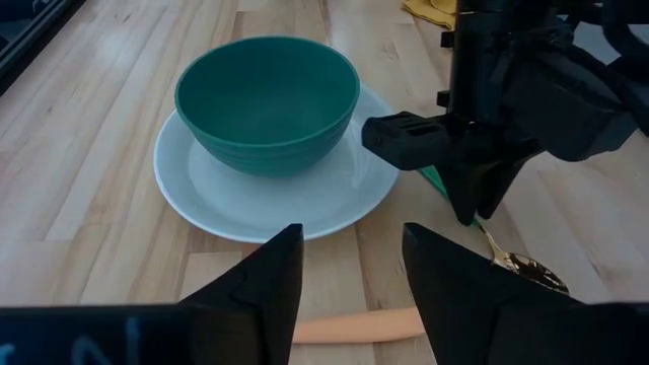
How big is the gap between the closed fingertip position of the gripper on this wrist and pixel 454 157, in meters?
0.134

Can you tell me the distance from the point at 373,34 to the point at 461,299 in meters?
0.493

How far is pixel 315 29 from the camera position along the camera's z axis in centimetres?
49.7

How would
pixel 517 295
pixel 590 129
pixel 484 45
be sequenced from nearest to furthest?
1. pixel 517 295
2. pixel 590 129
3. pixel 484 45

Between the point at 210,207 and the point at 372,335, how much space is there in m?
0.162

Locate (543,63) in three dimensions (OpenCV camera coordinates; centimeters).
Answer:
(12.0, -6.8, 18.0)

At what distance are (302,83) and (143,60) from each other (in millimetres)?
251

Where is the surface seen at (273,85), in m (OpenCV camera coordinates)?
(-0.053, -0.100, 0.326)

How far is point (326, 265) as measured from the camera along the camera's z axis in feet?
0.834

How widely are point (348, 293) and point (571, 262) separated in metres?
0.183

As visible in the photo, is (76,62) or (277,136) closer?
(277,136)

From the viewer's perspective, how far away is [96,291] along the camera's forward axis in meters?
0.234

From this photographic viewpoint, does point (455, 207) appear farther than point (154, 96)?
No

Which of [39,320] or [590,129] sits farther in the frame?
[590,129]

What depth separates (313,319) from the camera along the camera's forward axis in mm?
222

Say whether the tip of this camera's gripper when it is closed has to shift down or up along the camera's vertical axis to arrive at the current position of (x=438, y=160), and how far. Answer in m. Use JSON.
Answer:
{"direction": "up", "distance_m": 0.035}

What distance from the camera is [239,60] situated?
30.7 cm

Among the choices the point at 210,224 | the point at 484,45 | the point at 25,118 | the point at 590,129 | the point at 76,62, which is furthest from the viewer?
the point at 76,62

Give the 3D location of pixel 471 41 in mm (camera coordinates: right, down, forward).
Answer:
(87, -88, 198)

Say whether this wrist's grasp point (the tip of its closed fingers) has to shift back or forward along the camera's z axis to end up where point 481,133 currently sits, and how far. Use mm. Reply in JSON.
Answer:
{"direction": "forward", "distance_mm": 103}

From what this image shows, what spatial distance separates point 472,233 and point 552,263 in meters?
0.064

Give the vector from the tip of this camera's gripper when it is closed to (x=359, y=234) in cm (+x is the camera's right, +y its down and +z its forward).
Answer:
(1.7, 2.1, 16.3)

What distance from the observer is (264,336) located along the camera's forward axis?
60 millimetres

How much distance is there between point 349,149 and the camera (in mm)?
327

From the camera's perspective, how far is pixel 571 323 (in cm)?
4.5

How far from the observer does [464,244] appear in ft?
0.882

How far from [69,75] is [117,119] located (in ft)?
0.402
